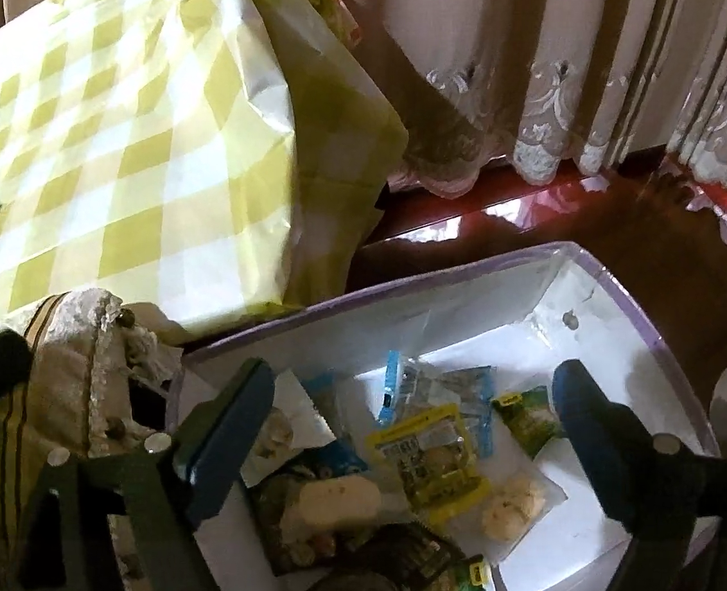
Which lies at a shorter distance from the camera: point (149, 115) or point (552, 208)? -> point (149, 115)
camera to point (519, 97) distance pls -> about 0.788 m
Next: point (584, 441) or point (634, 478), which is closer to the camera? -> point (634, 478)
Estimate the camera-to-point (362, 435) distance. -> about 0.301 m
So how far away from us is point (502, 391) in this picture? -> about 0.316 m
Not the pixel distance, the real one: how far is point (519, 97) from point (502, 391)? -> about 0.763 m
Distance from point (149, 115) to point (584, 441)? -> about 0.444 m
